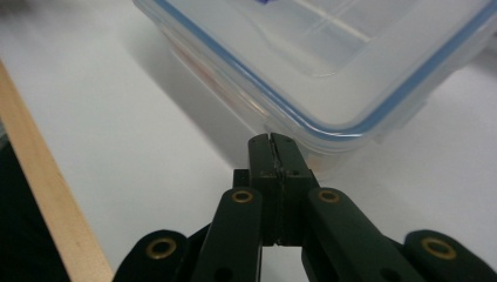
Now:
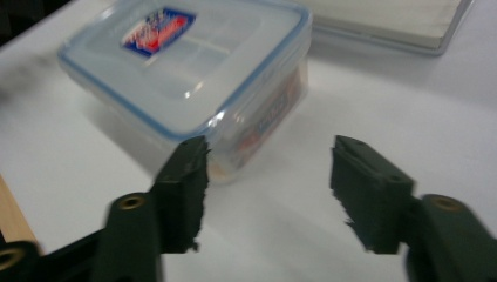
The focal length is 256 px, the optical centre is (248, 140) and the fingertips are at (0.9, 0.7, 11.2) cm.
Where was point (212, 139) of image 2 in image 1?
[362, 141]
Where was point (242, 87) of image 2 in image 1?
[406, 83]
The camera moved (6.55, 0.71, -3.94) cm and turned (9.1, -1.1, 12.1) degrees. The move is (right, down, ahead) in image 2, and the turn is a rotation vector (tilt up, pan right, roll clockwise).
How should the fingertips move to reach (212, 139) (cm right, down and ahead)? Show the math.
Same point in image 1: (362, 141)
Lens distortion: small
Without the rotation = (362, 141) rotated by (-9.1, 1.1, -12.1) degrees = (371, 157)
Shift in x = 371 - 212 = 159 px
Pixels from centre = 371 - 248 = 123 px
Depth = (focal length * move right - pixels from centre * move ahead) / shift = (256 * 6.55 - 123 * (-3.94)) / 159 = (1676.8 - (-484.62)) / 159 = 2161.42 / 159 = 13.6 cm
Right of the camera = (x - centre x) * depth / focal length = (212 - 248) * 13.6 / 256 = -1.9 cm
Down from the camera = (y - centre y) * depth / focal length = (139 - 140) * 13.6 / 256 = -0.1 cm
Offset = (right, down, depth) - fingertips = (-1.9, -0.1, 13.6) - (0.9, 0.7, 11.2) = (-2.8, -0.8, 2.4) cm
Would the fingertips close on that exact spot? no
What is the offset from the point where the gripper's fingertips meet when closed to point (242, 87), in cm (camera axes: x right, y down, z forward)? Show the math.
Same point in image 1: (406, 83)
Lens distortion: small
Without the rotation = (406, 83) rotated by (-9.1, 1.1, -12.1) degrees = (397, 92)
Shift in x = 397 - 242 = 155 px
Pixels from centre = 397 - 248 = 149 px
Depth = (focal length * move right - pixels from centre * move ahead) / shift = (256 * 6.55 - 149 * (-3.94)) / 155 = (1676.8 - (-587.06)) / 155 = 2263.86 / 155 = 14.6 cm
Right of the camera = (x - centre x) * depth / focal length = (242 - 248) * 14.6 / 256 = -0.3 cm
Down from the camera = (y - centre y) * depth / focal length = (87 - 140) * 14.6 / 256 = -3.0 cm
Offset = (right, down, depth) - fingertips = (-0.3, -3.0, 14.6) - (0.9, 0.7, 11.2) = (-1.2, -3.7, 3.4) cm
Would the fingertips close on that exact spot? no
